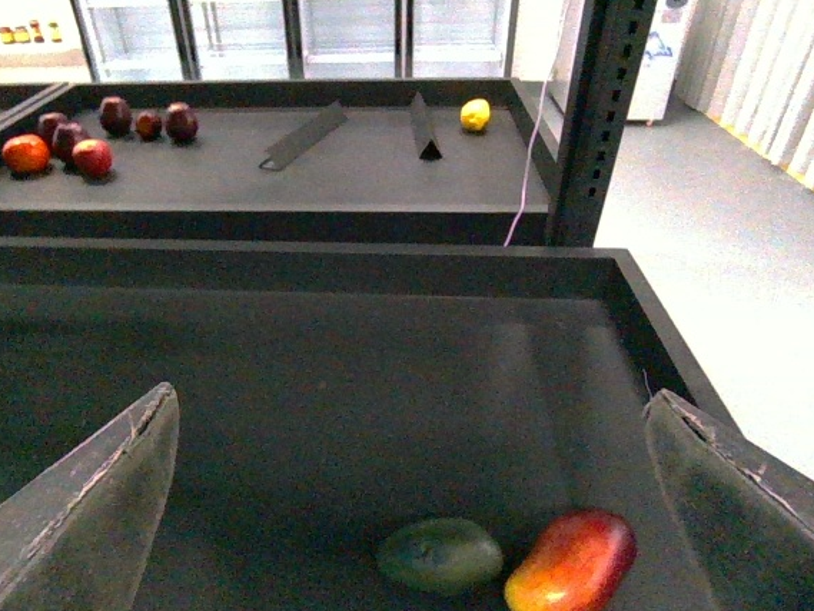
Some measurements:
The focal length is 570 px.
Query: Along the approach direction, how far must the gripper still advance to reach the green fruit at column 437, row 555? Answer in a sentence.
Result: Along the gripper's pointing direction, the green fruit at column 437, row 555 lies ahead of the fingertips by 21.0 cm.
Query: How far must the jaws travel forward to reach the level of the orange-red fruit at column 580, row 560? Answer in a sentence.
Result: To be level with the orange-red fruit at column 580, row 560, the gripper must still advance 20.1 cm.
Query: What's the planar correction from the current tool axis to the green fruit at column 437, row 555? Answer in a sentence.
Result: The alignment correction needed for the green fruit at column 437, row 555 in the gripper's own frame is 4.9 cm right and 35.4 cm down.
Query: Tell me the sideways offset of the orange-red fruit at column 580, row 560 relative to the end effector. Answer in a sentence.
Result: The horizontal offset in the image from the tool tip to the orange-red fruit at column 580, row 560 is 16.2 cm right.
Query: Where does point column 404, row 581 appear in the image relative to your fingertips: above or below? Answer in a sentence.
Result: Point column 404, row 581 appears below the fingertips in the image.
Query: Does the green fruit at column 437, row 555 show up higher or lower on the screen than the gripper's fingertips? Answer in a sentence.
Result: The green fruit at column 437, row 555 is lower in the picture.
